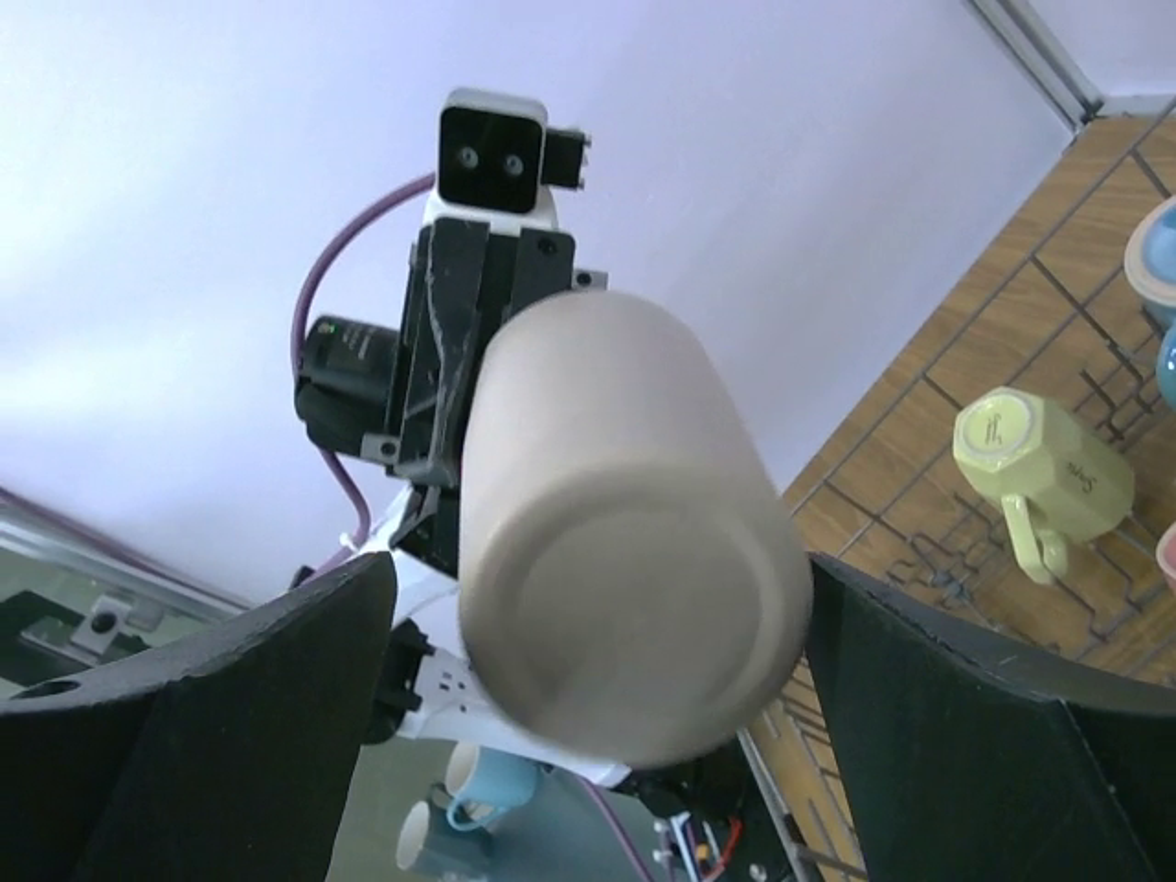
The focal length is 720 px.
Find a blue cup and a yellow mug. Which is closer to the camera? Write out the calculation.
Blue cup: at (487, 781), depth: about 96.4 cm
Yellow mug: at (1059, 482), depth: about 45.4 cm
Depths: 45.4 < 96.4
Closer to the camera: yellow mug
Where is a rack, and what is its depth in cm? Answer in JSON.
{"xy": [888, 497], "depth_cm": 73.2}
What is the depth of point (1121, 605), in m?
0.496
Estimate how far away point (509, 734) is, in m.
0.589
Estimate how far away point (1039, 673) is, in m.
0.086
